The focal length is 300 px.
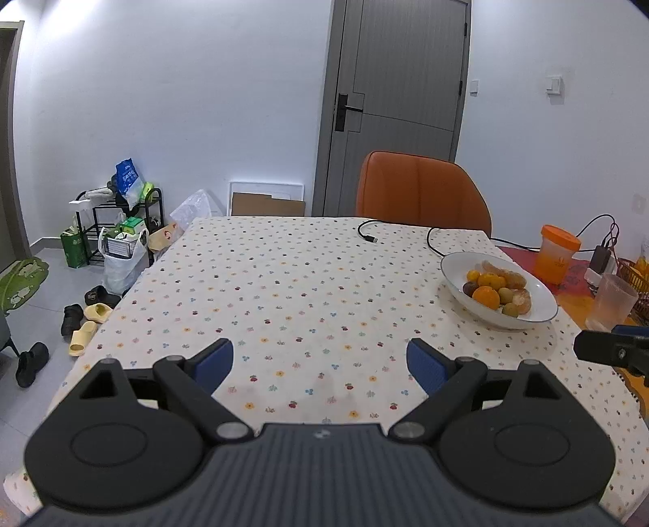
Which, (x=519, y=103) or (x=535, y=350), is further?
(x=519, y=103)

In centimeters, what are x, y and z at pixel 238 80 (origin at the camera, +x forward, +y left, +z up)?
(143.2, 47.7, 109.4)

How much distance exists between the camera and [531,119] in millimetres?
981

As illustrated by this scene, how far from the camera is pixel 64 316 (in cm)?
112.8

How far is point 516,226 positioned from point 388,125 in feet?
3.079

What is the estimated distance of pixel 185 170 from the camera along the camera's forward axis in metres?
1.654

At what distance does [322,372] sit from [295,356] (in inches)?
1.27

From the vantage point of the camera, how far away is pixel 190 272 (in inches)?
16.13

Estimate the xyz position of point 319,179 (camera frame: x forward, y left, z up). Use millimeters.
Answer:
(1743, 15, 545)

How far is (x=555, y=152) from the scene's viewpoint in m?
0.871

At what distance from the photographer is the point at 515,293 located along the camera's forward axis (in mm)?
411

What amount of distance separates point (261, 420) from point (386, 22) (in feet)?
6.438

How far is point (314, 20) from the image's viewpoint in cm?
128.4

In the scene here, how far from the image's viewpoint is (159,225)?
1.742 m

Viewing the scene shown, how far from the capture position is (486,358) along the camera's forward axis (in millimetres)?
304

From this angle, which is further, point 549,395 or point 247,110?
point 247,110

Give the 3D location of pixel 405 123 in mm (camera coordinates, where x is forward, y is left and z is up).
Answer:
(1607, -497, 883)

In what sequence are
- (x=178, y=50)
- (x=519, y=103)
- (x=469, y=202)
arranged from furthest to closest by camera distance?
(x=178, y=50) → (x=519, y=103) → (x=469, y=202)

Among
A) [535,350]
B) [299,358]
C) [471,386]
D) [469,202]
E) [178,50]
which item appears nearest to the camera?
[471,386]

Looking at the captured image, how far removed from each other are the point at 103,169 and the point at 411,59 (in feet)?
6.861

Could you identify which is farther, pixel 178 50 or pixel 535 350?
pixel 178 50

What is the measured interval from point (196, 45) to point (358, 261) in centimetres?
173.0

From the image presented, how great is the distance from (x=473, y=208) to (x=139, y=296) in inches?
34.12
